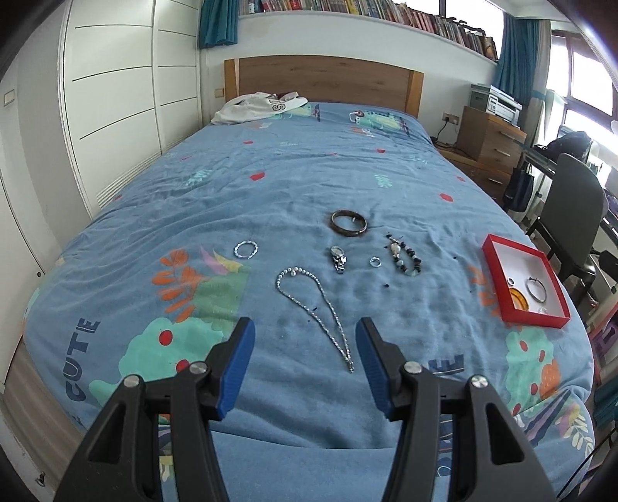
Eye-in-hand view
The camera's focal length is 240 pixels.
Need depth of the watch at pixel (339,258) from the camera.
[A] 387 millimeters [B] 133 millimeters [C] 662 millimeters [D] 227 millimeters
A
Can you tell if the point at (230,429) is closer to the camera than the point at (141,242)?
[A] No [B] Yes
B
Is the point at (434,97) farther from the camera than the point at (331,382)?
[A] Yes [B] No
A
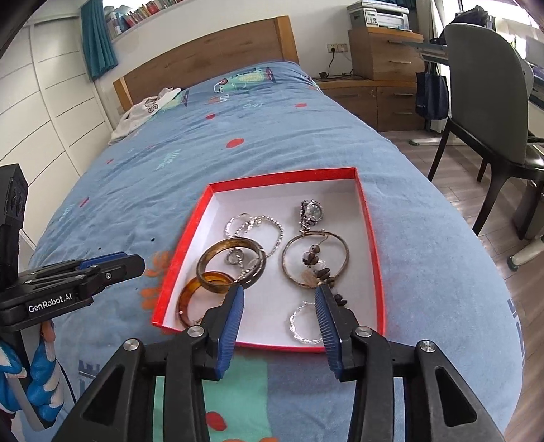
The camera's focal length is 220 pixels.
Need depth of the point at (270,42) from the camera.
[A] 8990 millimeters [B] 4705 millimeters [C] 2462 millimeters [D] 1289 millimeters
D
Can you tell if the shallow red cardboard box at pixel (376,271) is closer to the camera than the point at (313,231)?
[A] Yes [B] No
A
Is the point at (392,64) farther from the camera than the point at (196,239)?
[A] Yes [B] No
A
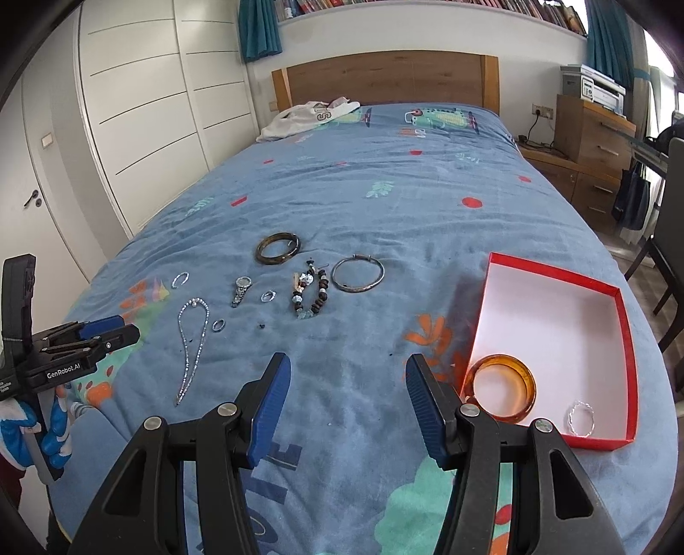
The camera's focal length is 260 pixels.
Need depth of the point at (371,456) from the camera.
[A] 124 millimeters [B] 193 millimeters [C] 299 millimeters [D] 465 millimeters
B
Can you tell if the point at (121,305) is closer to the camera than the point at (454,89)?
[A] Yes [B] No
A
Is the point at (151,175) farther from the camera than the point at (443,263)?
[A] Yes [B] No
A
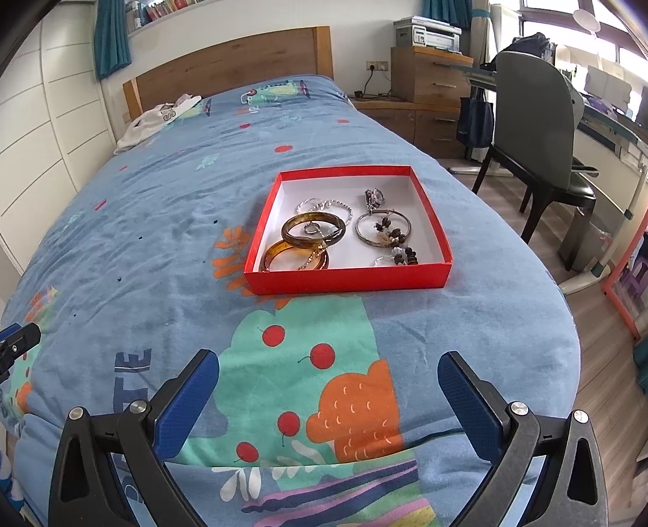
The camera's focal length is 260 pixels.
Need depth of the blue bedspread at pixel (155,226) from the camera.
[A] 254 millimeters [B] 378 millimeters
B
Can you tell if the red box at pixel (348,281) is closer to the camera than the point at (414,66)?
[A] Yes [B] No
A
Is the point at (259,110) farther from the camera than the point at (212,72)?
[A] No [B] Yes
A
